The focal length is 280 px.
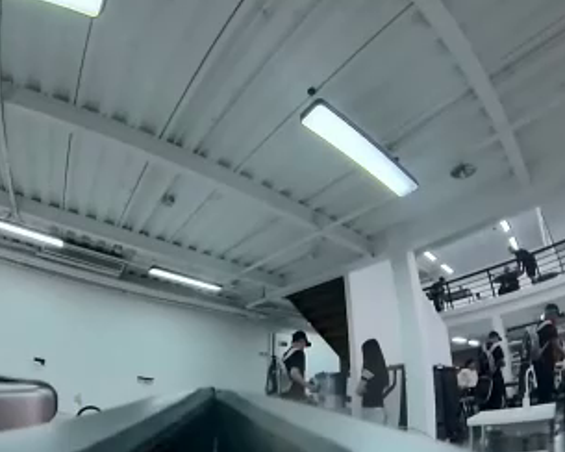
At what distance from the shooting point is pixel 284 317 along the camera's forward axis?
532.4cm

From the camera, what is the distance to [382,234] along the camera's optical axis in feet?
11.185

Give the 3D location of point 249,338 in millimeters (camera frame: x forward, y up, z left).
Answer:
(5213, -2205, 611)

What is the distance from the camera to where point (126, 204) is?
8.929ft

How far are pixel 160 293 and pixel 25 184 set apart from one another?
8.622ft

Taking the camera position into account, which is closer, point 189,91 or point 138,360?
point 189,91

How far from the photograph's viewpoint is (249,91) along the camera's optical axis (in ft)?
5.810

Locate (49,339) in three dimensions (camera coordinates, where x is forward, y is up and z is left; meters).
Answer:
(2.995, -1.638, 3.373)

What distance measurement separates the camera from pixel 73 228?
105.59 inches

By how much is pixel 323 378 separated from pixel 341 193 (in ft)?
9.998

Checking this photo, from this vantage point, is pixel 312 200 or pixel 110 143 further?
pixel 312 200

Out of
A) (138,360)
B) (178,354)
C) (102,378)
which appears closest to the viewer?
(102,378)

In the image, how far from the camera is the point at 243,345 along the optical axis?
506.1cm

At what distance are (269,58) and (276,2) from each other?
1.094 ft

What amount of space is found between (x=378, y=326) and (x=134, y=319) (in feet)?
12.291

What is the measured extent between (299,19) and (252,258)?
303.3cm

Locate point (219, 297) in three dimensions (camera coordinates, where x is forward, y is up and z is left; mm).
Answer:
(4661, -1239, 1076)

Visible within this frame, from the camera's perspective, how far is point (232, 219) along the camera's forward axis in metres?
3.072

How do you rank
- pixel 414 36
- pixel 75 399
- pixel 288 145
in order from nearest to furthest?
pixel 414 36 → pixel 288 145 → pixel 75 399

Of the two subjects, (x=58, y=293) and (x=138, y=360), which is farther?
(x=138, y=360)

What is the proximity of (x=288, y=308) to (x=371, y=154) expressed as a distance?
12.798 ft

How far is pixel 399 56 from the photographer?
160.0cm

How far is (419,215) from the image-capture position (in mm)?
3108
